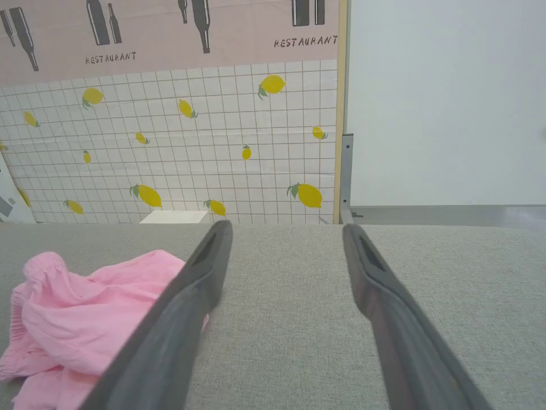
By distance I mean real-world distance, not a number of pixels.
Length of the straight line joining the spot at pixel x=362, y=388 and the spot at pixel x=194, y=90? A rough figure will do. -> Approximately 86 cm.
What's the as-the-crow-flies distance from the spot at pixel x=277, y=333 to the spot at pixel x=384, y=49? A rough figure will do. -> Roughly 92 cm in a straight line.
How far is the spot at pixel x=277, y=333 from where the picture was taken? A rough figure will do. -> 25 cm, roughly.
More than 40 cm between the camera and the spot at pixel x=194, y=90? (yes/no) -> yes
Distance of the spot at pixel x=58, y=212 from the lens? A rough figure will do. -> It's roughly 114 cm from the lens.
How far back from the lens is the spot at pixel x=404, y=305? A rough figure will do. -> Looks like 7 cm.
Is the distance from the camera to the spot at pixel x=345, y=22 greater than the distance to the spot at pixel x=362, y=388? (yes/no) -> yes
